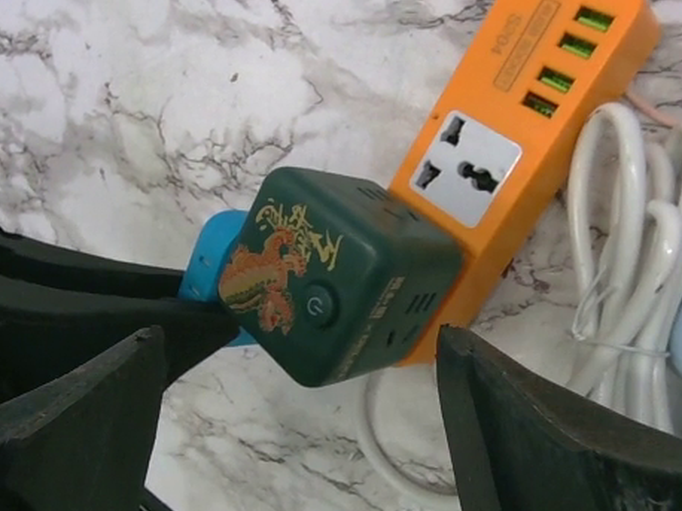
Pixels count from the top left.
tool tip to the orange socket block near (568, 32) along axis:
101 millimeters.
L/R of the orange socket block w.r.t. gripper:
Right.
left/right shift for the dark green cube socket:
Right 9 millimeters.
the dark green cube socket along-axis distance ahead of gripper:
29 millimeters.
